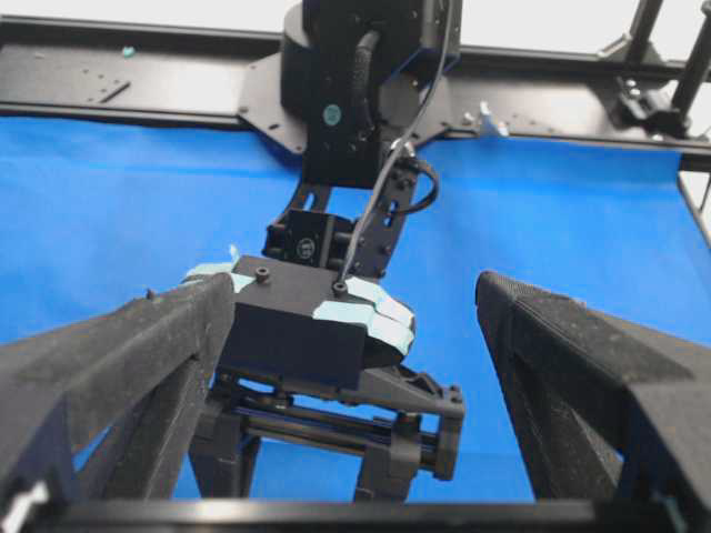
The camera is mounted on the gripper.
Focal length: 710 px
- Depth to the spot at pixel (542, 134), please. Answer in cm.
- Somewhere near 68.1 cm.
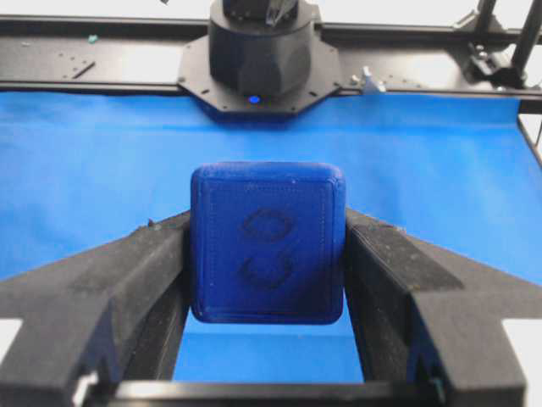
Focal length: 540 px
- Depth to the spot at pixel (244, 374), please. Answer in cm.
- Somewhere near 41.3 cm.
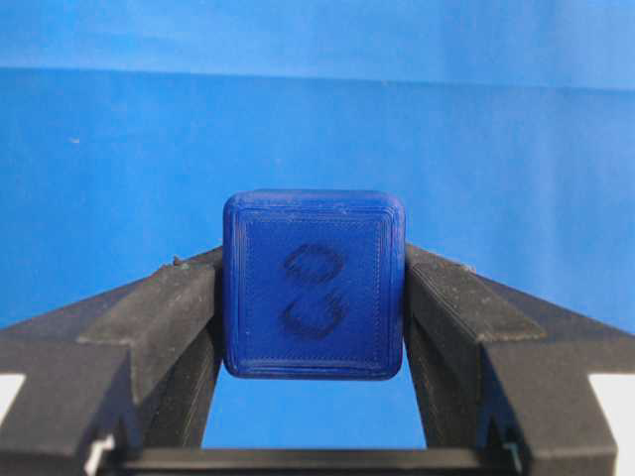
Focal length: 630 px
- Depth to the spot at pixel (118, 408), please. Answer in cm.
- Somewhere near 9.0 cm.
